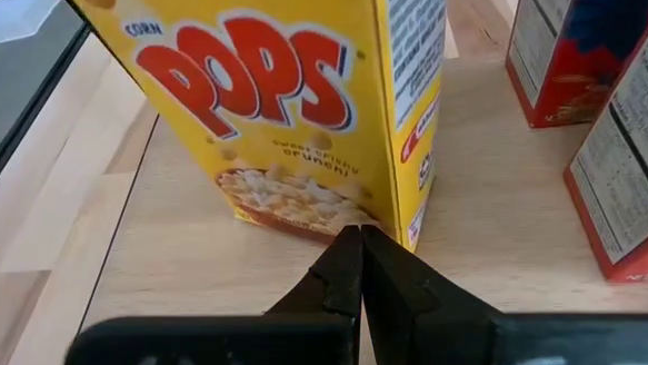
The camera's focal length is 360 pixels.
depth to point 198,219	16.2 cm
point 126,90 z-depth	31.7 cm
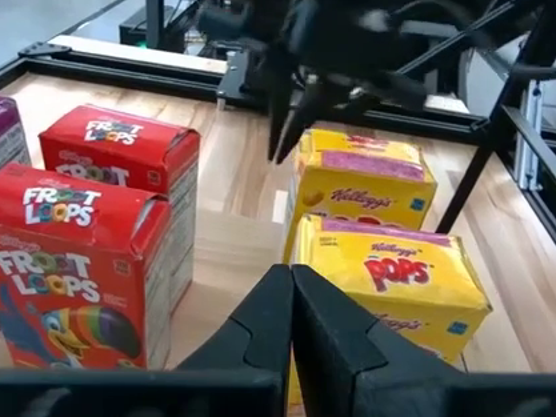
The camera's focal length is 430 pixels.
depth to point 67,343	20.7 cm
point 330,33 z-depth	25.5 cm
